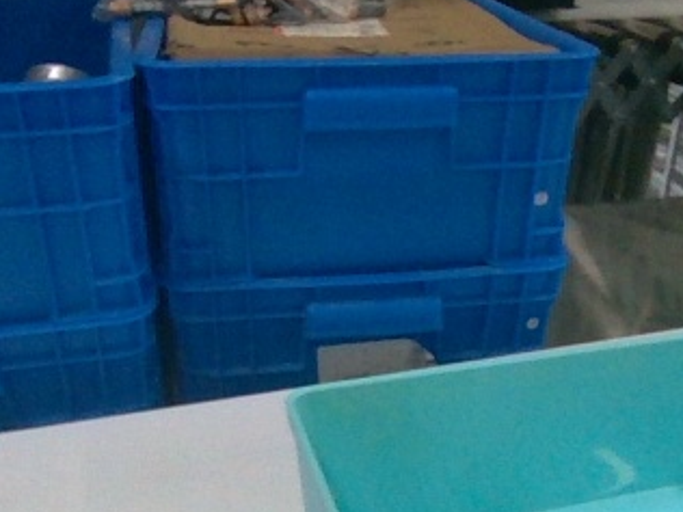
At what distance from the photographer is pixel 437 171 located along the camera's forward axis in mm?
645

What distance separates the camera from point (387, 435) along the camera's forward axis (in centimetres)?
42.9

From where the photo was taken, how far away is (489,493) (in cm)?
45.8

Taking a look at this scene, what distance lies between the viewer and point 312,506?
1.258 feet

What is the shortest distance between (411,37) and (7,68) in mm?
416

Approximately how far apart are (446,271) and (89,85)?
0.288 m

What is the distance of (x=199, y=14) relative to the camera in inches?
30.02

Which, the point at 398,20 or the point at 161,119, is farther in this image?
the point at 398,20

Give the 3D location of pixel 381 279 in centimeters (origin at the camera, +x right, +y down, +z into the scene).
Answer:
(3.0, 1.9, 66.4)

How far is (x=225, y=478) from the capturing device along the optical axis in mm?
510

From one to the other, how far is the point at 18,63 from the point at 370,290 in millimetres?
469

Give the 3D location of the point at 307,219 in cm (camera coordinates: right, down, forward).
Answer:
(-2.4, -2.5, 64.2)

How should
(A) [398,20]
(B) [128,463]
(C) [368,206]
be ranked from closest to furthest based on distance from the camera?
(B) [128,463], (C) [368,206], (A) [398,20]

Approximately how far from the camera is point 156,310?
26.68 inches

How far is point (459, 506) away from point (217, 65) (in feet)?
1.058

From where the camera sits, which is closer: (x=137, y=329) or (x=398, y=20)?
(x=137, y=329)

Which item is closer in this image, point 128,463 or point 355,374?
point 128,463

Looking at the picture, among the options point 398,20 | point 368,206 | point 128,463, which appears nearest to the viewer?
point 128,463

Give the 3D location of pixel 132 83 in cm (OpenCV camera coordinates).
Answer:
(-13.6, -11.2, 59.6)

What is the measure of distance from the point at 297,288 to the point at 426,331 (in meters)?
0.111

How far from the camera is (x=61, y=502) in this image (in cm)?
49.3

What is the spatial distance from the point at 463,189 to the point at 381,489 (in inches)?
11.11

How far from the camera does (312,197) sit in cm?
63.6
